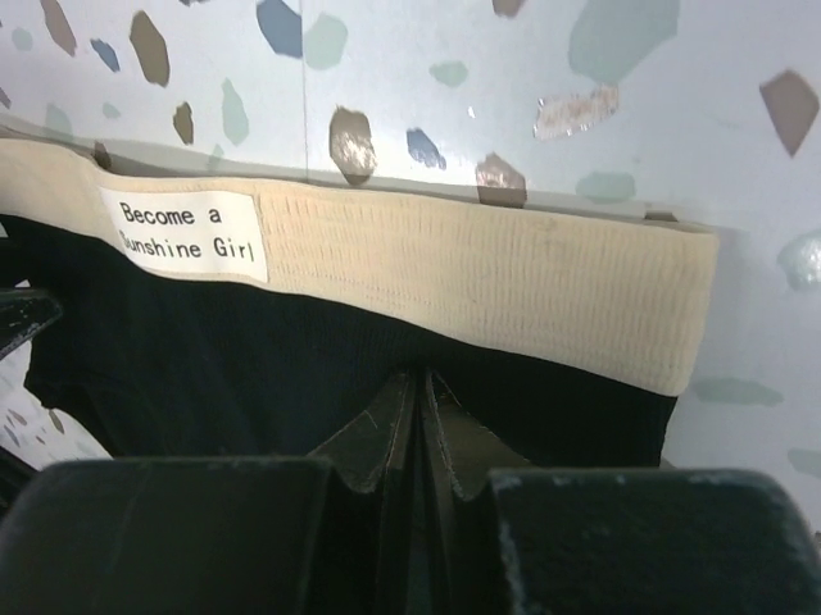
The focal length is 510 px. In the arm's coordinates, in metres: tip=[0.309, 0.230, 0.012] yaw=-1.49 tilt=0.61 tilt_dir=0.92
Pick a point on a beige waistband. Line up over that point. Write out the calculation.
Beige waistband: at (606, 297)
Spot straight below the gripper: (416, 375)
Offset right in the picture ≈ 0.048 m
Offset up in the picture ≈ 0.036 m
Picture right, in the arm's axes = (cos(yaw), sin(yaw)) = (cos(-1.49), sin(-1.49)) = (0.081, -0.997)
Picture up, in the arm's axes = (-sin(yaw), cos(yaw)) = (0.997, 0.081)
Move = offset right × picture right + offset up × picture up = 0.048 × (0.081, -0.997) + 0.036 × (0.997, 0.081) = (0.040, -0.045) m
Goal = tip + move = (0.309, 0.230) + (0.040, -0.045) = (0.349, 0.185) m
Length of the move = √(0.040² + (-0.045)²) = 0.060 m
Lined up before moving (within 0.02 m)? 0.060 ≥ 0.02, so no
